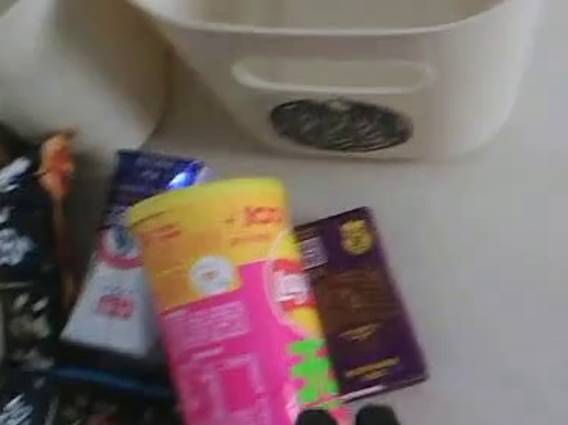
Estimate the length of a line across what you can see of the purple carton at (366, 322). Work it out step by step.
Actual span ≈ 9.0 cm
Edge pixels: (335, 214), (386, 392)
Apparent span = √((386 - 335)² + (392 - 214)²) = 185 px
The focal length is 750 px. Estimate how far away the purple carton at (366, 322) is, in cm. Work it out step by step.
Distance from the camera = focal length · actual span / apparent span = 750 · 9.0 / 185 = 36.5 cm
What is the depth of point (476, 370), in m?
0.37
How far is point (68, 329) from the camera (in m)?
0.36
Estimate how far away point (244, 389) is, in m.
0.30
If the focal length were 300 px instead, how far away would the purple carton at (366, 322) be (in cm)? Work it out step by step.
Distance from the camera = focal length · actual span / apparent span = 300 · 9.0 / 185 = 14.6 cm
